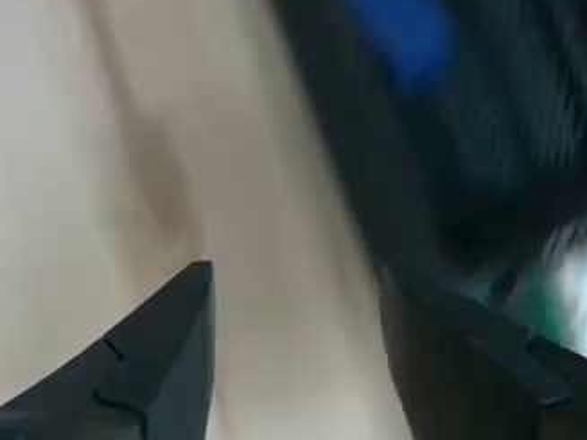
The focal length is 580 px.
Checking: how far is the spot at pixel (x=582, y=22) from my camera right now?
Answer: 0.180 m
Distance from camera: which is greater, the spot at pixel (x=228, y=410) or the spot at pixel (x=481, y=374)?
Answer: The spot at pixel (x=228, y=410)
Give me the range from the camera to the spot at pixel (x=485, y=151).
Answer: 0.165 m
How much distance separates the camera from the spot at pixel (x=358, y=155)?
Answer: 0.153 m
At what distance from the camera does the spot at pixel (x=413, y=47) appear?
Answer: 0.158 m
